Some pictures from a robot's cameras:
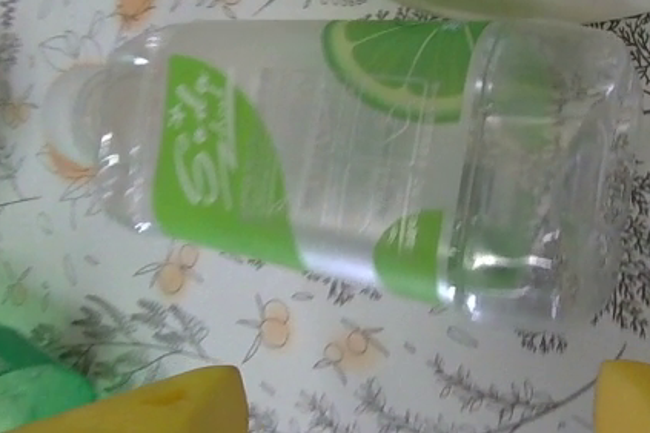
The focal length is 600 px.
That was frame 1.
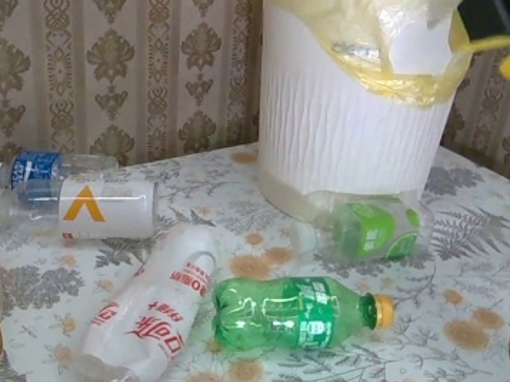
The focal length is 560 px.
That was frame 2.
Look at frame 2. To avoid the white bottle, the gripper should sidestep right.
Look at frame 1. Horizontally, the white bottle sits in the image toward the right.
